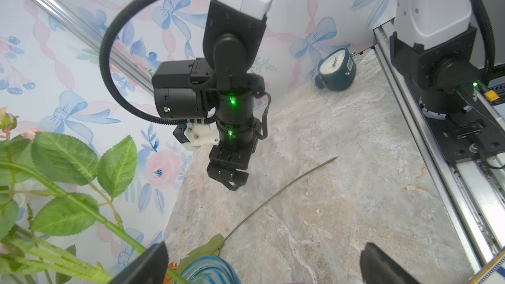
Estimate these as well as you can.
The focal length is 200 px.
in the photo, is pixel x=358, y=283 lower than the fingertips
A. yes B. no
A. yes

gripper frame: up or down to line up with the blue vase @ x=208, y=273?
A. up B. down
B. down

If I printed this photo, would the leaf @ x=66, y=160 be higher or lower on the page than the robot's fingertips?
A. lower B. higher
B. higher

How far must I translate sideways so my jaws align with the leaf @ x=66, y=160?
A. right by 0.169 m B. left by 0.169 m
B. left by 0.169 m

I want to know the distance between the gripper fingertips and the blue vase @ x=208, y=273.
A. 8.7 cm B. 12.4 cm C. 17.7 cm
B. 12.4 cm

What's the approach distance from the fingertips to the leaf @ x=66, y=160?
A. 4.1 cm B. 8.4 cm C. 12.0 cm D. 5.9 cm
B. 8.4 cm

